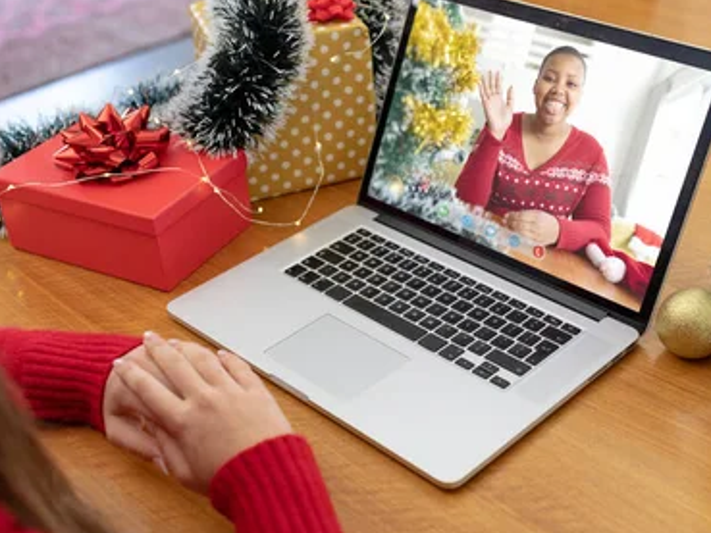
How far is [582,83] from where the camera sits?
2.82 feet

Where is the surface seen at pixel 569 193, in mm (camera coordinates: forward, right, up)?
(868, 188, 64)

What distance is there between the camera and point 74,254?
0.97 m

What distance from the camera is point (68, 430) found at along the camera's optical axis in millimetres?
801

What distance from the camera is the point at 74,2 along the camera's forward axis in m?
3.44

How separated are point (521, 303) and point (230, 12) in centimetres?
40

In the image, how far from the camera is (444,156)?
950 millimetres

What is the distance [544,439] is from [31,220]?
537 millimetres

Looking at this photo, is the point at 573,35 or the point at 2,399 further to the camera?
the point at 573,35

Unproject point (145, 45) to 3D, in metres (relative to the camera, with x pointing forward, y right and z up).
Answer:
(3.12, -0.65, 0.69)

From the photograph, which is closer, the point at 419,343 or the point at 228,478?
the point at 228,478

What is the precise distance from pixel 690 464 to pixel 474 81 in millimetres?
403

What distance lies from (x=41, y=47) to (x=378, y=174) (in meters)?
2.46

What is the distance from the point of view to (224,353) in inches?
31.1

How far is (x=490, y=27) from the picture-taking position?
3.00 ft

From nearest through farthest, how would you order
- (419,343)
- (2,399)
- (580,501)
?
(2,399), (580,501), (419,343)

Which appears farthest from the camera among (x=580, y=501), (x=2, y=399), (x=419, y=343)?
(x=419, y=343)

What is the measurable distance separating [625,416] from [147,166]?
1.66 feet

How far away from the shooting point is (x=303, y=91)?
103 cm

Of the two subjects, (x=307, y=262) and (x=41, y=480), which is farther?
(x=307, y=262)

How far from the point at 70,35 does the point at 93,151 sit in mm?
2450

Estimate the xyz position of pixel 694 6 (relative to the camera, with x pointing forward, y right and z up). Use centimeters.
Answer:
(140, 48, 37)

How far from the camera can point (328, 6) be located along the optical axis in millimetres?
1031
